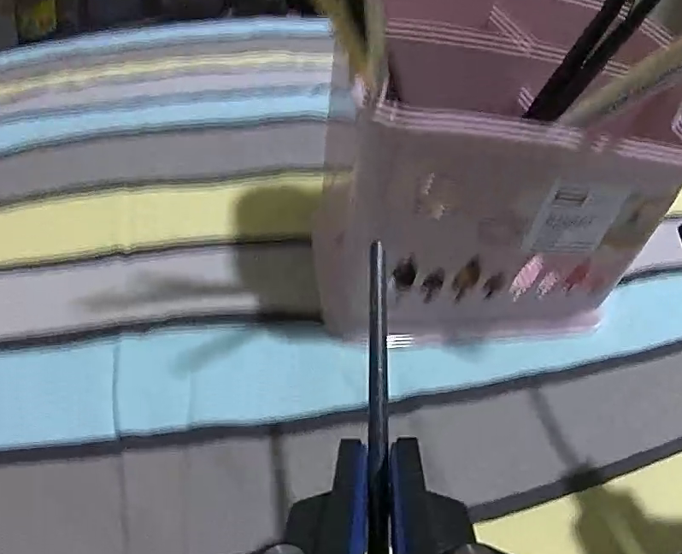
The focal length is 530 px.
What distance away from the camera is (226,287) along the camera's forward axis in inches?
9.37

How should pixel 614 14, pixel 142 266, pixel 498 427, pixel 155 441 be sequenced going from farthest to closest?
pixel 142 266
pixel 498 427
pixel 155 441
pixel 614 14

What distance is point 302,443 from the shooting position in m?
0.19

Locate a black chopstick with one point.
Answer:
[379,329]

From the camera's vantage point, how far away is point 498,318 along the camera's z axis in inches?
9.10

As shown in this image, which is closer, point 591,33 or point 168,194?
point 591,33

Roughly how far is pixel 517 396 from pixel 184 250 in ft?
0.56

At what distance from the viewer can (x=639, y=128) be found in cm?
20.5

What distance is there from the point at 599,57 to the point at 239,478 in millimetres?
197

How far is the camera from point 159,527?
0.532 ft

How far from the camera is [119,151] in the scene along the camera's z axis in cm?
30.1

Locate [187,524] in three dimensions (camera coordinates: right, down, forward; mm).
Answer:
(-55, 85, 164)

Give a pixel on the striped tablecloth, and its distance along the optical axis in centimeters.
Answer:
[39, 329], 20.9 centimeters

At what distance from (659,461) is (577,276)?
0.10m

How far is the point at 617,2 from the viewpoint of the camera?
0.470ft

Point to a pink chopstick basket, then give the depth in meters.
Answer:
[510,209], 0.183 meters

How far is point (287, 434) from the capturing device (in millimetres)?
194

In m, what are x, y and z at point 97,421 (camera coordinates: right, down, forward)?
(-0.097, 0.055, 0.186)

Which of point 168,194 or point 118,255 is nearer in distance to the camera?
point 118,255

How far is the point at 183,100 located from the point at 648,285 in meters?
0.33
